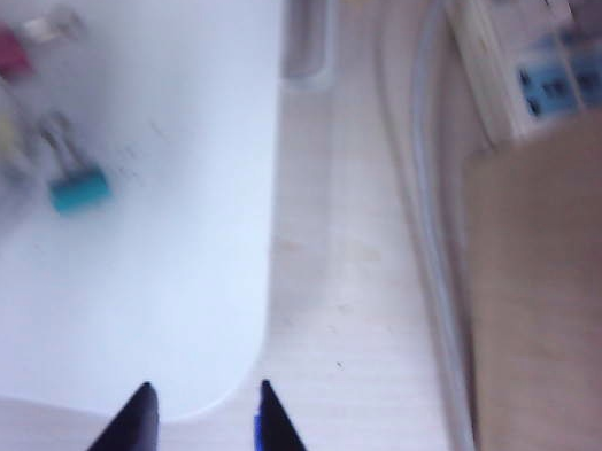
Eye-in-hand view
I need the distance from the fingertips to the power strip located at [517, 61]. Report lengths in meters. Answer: Around 0.321m
